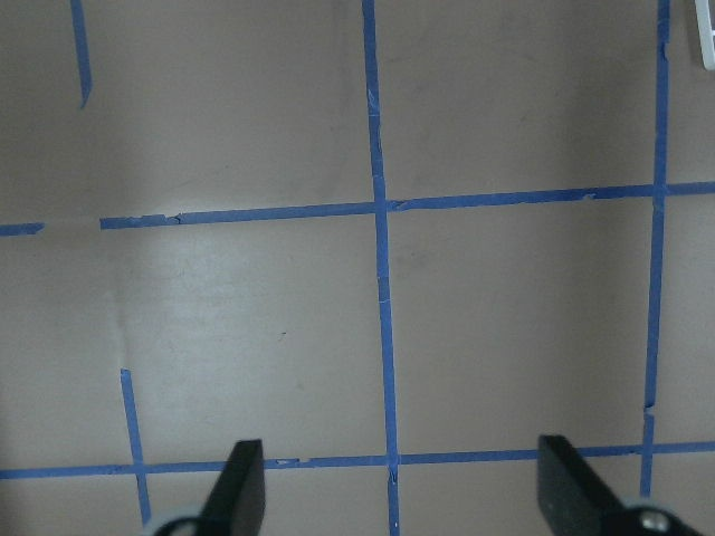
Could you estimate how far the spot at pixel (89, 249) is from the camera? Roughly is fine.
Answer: 47 cm
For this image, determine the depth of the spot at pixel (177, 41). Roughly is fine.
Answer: 44 cm
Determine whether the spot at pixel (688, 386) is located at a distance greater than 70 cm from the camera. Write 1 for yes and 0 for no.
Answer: 0
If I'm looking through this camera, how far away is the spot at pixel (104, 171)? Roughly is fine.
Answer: 46 cm
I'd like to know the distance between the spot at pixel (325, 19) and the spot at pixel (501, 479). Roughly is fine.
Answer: 44 cm
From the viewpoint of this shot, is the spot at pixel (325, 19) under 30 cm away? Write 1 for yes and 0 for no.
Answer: 0
